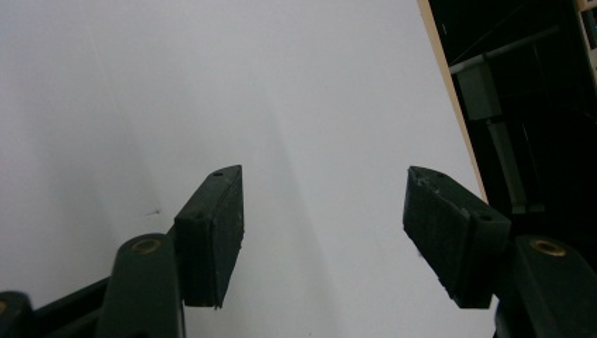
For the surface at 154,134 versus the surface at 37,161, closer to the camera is the surface at 37,161.
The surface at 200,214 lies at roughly 7.0 cm from the camera.
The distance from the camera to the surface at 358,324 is 21.1 cm.
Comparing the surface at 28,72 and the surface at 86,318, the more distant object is the surface at 28,72.
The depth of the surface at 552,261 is 6.1 cm.
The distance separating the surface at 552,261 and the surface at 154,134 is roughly 15.2 cm.
